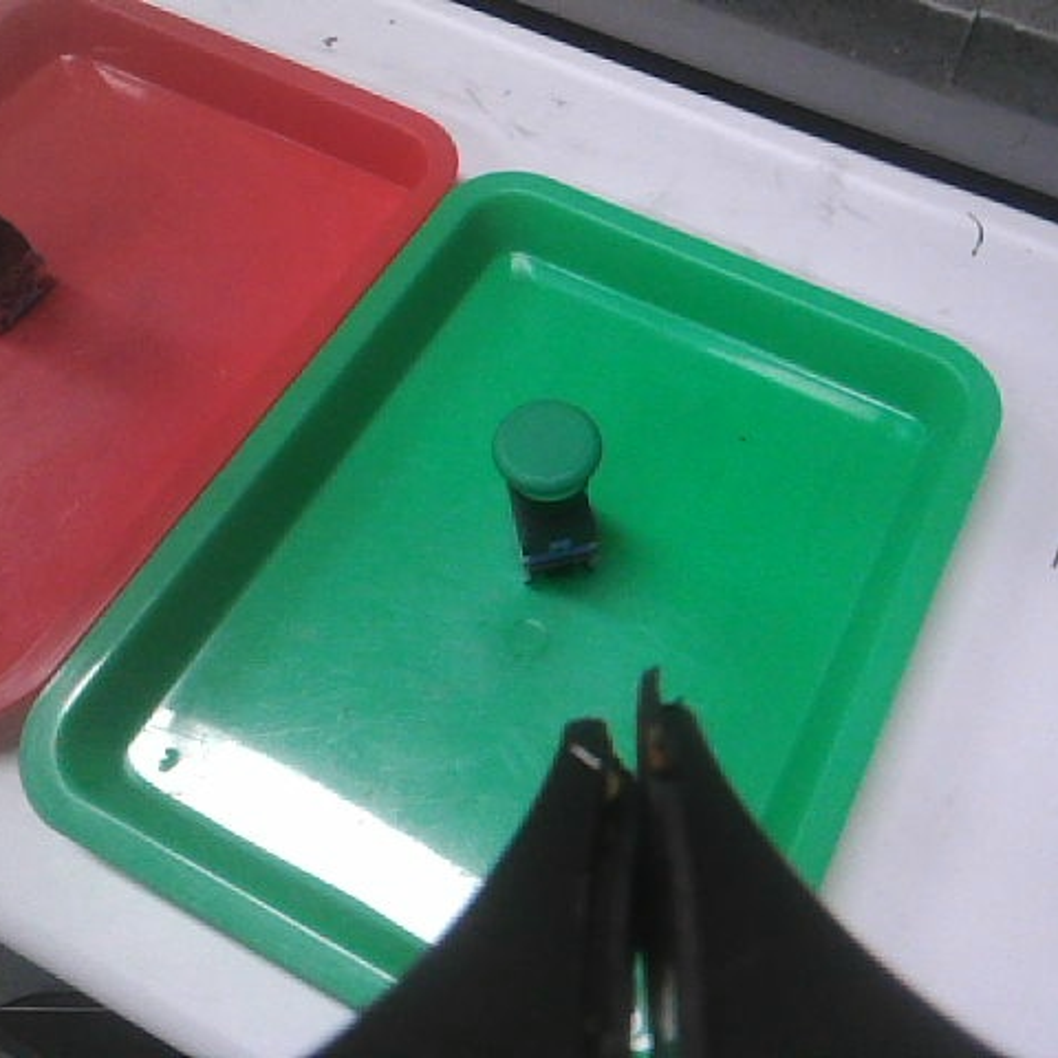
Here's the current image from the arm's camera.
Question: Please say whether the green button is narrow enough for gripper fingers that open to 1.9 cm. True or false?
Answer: false

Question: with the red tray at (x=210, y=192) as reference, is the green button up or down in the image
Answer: down

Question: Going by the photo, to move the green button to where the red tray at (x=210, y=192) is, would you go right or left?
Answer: left

